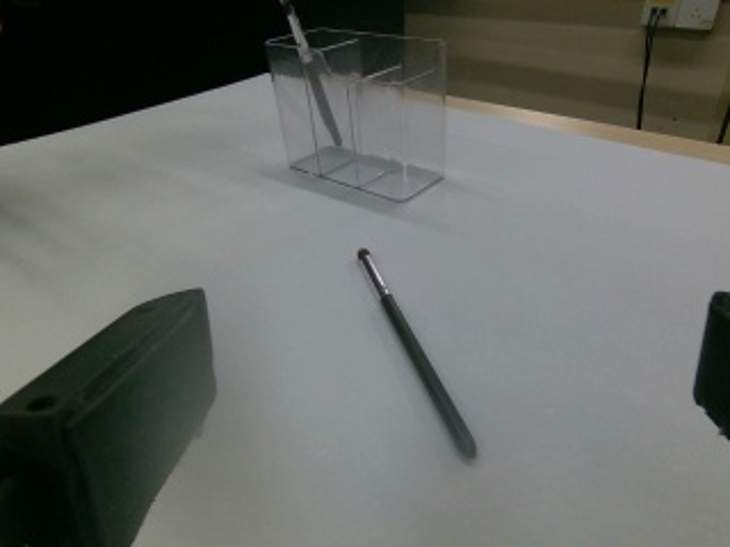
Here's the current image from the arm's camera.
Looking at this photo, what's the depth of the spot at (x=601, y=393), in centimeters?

20.2 cm.

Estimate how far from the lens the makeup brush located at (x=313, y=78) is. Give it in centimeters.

35.2 cm.

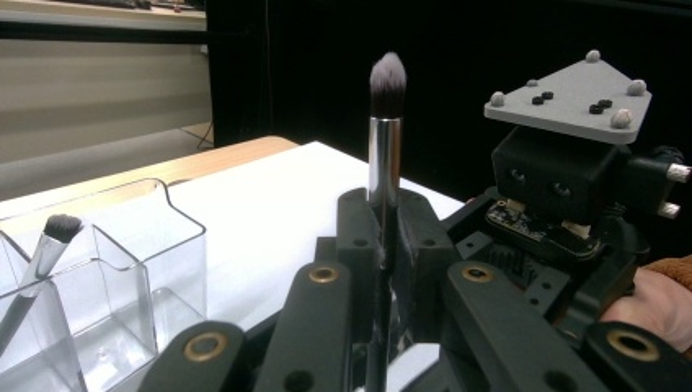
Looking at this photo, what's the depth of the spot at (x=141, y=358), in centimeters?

22.4 cm.

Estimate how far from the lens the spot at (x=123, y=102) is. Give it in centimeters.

140.3 cm.

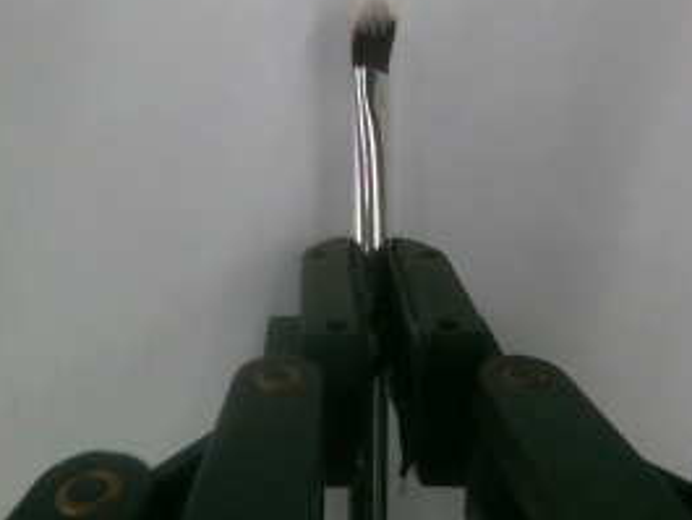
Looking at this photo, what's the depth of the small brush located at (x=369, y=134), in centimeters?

10.7 cm.

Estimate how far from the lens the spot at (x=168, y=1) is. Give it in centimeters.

10.4 cm.

